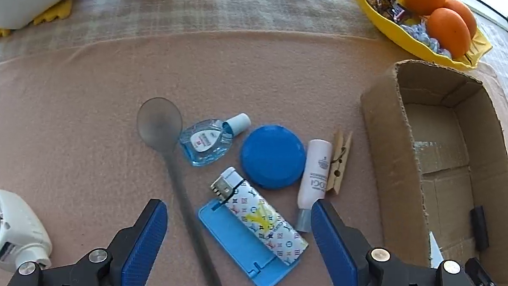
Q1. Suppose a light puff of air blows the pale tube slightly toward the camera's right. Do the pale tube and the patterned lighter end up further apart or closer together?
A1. Further apart

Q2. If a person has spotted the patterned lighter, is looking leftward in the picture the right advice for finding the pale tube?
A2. No

